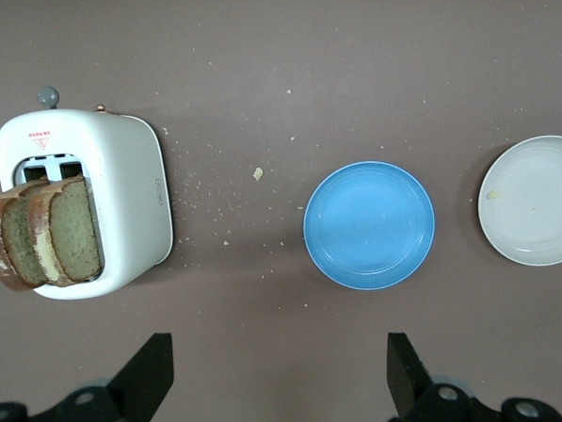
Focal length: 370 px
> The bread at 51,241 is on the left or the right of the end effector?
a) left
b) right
a
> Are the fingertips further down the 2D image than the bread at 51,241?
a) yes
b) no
a
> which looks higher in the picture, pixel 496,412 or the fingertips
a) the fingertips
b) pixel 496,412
a
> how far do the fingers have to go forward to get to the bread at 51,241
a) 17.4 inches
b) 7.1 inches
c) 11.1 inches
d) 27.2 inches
b
